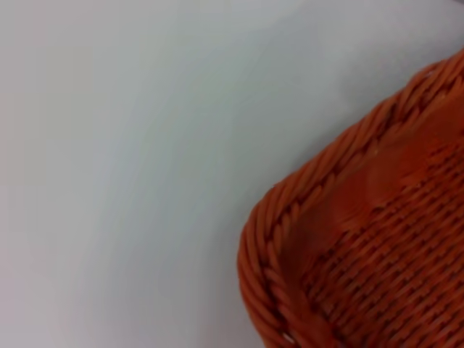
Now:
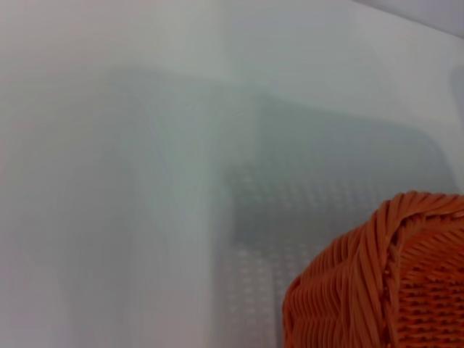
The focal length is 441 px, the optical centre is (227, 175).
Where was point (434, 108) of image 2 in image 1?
out of view
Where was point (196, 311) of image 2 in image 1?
out of view
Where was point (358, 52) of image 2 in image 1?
out of view
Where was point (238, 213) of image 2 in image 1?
out of view
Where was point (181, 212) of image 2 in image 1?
out of view
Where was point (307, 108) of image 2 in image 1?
out of view
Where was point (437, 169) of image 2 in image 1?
out of view
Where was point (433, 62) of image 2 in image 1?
out of view
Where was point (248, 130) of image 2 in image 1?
out of view
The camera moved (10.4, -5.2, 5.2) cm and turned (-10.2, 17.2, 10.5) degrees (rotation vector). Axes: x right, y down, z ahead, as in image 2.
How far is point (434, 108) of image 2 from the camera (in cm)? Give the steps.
Same point in image 1: out of view, so can't triangulate
Depth ≈ 42.4 cm
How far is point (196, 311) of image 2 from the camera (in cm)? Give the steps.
Same point in image 1: out of view, so can't triangulate
Depth ≈ 25.2 cm
